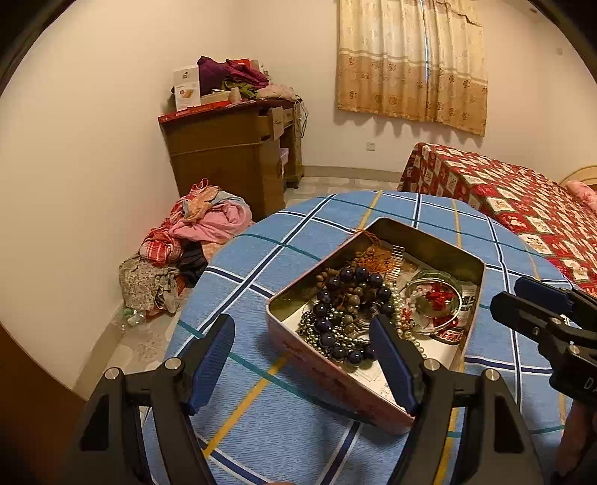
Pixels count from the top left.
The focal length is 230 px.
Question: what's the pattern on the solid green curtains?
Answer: the curtains aren't solid green, they're cream and tan with a small pattern on them.

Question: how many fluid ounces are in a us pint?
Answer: 16 fluid ounces

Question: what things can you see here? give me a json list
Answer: ["gripper", "tin of beaded jewelry", "table with blue plaid cloth", "pile of clothes", "brown desk", "curtains", "bed with red and white cover", "walls", "tiled floor"]

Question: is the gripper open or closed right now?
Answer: open

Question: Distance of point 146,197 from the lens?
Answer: 0.96m

